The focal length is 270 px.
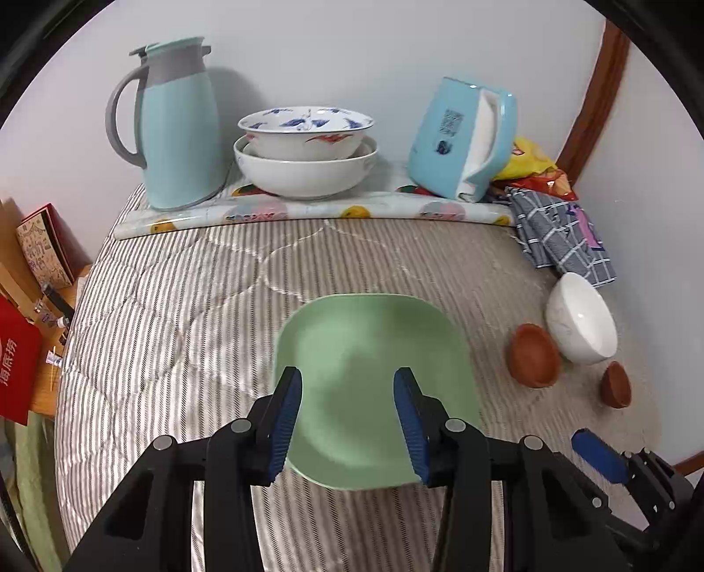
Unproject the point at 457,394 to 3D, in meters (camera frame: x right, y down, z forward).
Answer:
(0.085, 0.067, 0.189)

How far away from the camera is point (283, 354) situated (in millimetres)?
190

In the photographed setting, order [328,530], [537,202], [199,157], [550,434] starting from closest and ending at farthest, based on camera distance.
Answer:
[328,530] → [550,434] → [199,157] → [537,202]

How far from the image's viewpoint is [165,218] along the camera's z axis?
26.9 centimetres

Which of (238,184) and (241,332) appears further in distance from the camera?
(238,184)

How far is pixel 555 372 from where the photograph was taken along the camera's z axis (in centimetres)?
21.5

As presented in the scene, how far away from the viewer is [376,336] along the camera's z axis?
0.226m

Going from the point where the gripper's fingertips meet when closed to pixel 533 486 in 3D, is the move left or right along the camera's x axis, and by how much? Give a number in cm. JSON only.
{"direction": "right", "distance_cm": 4.9}

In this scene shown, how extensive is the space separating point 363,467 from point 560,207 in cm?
50.7

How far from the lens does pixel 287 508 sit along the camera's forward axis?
152 millimetres

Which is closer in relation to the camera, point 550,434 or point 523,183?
point 550,434

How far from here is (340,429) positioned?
0.605ft

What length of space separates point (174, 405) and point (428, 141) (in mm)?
457

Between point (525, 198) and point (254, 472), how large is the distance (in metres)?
0.464

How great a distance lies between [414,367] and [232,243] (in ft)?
0.766

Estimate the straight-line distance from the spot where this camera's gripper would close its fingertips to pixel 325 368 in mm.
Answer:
81

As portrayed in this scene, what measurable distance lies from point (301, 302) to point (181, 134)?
259mm

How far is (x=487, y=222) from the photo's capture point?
0.372 metres

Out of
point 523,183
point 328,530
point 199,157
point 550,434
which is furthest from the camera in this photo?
point 523,183

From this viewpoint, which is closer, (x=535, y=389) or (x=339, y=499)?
(x=339, y=499)

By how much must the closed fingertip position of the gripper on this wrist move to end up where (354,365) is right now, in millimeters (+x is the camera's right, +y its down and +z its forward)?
(6, 12, 83)

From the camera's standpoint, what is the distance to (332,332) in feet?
0.726

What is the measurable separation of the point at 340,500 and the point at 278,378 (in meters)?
0.103

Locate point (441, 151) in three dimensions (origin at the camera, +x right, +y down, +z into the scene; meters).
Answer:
(0.139, -0.231, 0.338)

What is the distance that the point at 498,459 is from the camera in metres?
0.064

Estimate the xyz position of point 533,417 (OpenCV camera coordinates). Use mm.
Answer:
(190, 114, 212)

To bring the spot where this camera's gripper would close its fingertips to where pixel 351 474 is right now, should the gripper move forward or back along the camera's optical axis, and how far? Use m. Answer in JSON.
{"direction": "forward", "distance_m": 0.028}
